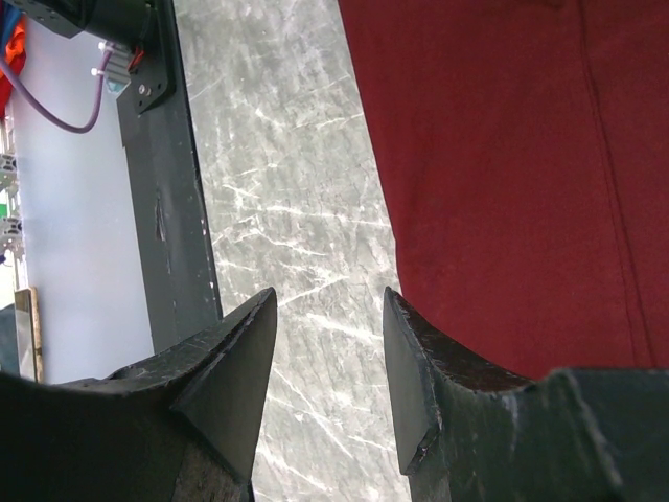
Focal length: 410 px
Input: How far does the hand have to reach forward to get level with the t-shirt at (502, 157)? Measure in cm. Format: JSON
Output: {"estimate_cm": 10.8}
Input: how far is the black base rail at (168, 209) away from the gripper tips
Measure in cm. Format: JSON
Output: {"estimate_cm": 34.1}
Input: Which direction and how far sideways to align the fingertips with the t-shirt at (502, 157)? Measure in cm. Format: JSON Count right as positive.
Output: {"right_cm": 9.5}
